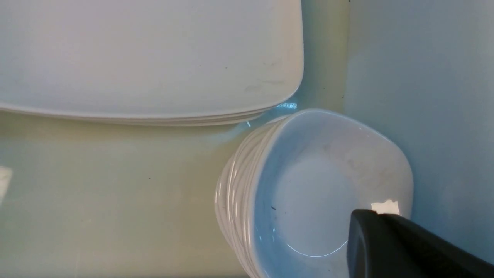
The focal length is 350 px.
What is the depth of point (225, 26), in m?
0.271
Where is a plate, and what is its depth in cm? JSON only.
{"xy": [146, 57], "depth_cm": 24.8}
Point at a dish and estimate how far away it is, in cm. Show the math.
Location: (309, 185)
Edge pixels: (215, 193), (413, 193)
Span in pixels = 413 - 215 = 198 px
Actual span ≈ 15.1 cm
Depth = focal length * actual span / span in pixels = 350 * 15.1 / 198 = 26.7 cm
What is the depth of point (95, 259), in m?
0.249
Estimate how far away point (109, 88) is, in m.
0.235
